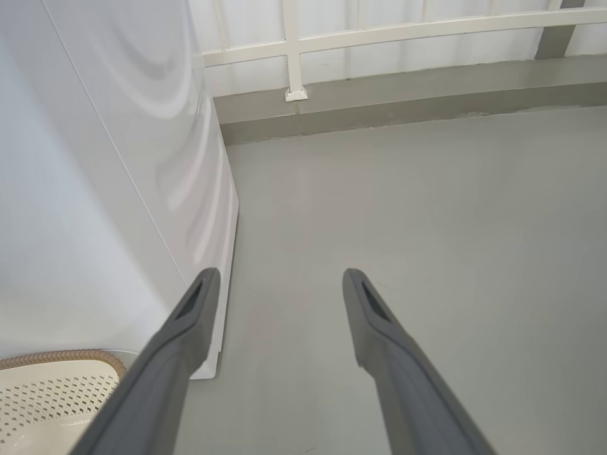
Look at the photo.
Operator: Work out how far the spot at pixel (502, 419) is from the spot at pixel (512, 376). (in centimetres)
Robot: 5.9 centimetres
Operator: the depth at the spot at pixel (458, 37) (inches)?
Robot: 38.9 inches
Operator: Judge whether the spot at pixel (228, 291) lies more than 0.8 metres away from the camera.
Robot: No
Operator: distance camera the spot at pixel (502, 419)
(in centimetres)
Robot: 38.6 centimetres
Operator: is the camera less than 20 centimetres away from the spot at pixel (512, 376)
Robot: No
